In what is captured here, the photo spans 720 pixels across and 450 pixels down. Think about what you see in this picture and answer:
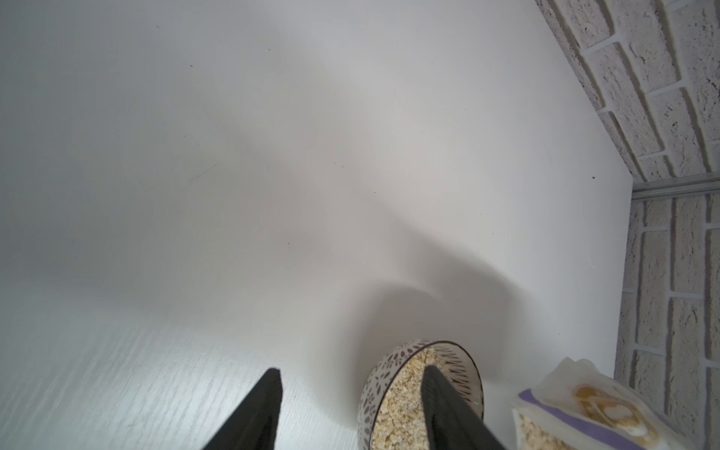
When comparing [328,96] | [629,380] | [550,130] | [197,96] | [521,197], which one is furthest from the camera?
[629,380]

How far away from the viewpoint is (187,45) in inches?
6.29

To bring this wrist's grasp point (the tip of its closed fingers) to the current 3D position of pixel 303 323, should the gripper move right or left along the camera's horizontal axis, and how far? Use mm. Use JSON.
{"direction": "left", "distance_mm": 39}

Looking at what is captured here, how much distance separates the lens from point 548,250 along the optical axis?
1.232ft

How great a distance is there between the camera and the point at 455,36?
0.291m

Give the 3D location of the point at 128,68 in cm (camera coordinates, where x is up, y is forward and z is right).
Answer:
(8.7, 14.5, -13.1)

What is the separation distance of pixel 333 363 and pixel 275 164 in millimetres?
150

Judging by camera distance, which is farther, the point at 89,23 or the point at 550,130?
the point at 550,130

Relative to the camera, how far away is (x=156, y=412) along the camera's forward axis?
14.6 cm

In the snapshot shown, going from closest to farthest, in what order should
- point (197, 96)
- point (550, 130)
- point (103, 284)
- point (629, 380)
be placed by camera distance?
point (103, 284) < point (197, 96) < point (550, 130) < point (629, 380)

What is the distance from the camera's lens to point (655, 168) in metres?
0.571

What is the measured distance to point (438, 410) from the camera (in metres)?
0.077

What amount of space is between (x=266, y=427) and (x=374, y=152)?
7.78 inches

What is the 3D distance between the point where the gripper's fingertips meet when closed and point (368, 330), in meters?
0.126

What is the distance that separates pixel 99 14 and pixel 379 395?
0.265 metres

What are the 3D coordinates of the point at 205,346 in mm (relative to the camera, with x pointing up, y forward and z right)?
(-69, 159, -94)

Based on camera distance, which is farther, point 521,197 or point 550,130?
point 550,130

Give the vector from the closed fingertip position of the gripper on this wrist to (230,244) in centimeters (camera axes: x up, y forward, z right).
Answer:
(4.1, 7.2, -8.3)

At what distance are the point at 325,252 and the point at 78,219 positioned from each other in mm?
141

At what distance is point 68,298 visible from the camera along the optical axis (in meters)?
0.130

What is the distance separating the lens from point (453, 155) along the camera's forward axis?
28.0 centimetres

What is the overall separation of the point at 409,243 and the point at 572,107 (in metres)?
0.440

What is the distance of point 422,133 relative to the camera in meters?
0.257

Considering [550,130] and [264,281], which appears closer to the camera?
[264,281]

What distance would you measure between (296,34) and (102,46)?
0.391 feet

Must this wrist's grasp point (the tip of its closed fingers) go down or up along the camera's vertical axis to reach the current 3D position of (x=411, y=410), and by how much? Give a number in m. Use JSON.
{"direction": "down", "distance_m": 0.075}

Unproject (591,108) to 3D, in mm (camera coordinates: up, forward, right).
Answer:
(219, 486, 455)
